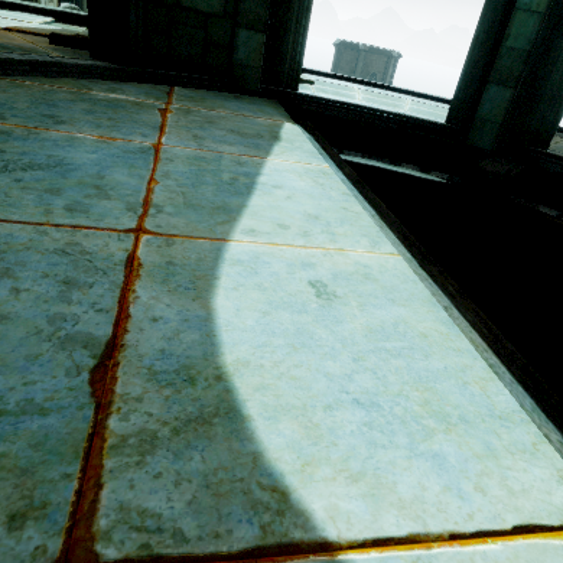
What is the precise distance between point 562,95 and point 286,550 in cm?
647

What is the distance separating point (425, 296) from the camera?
7.15ft

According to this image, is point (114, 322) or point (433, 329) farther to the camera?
point (433, 329)

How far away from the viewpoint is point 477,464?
1308mm

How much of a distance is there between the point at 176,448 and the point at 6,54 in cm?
598

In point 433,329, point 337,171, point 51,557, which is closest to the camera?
point 51,557

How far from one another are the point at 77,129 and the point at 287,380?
3.01 m

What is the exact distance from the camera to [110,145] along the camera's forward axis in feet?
11.2

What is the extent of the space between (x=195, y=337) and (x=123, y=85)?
4.75 metres

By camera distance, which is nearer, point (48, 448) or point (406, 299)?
point (48, 448)

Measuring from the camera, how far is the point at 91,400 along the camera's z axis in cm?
130

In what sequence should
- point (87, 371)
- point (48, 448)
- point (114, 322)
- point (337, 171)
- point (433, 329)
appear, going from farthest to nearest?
point (337, 171), point (433, 329), point (114, 322), point (87, 371), point (48, 448)

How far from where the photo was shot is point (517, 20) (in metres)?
5.46

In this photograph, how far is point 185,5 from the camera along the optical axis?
19.3 ft

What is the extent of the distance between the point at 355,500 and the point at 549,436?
3.34ft

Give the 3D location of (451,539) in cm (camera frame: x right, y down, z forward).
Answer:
(42, 64, 108)

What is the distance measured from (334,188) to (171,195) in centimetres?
125

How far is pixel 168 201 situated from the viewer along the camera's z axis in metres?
2.68

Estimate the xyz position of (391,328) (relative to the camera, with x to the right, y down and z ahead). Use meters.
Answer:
(0.46, 0.20, 1.88)

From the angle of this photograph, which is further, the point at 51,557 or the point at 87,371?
the point at 87,371

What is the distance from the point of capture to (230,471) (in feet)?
3.81

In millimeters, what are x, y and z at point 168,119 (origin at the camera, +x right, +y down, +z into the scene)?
(-1040, -1487, 4430)

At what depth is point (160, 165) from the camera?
10.6 feet
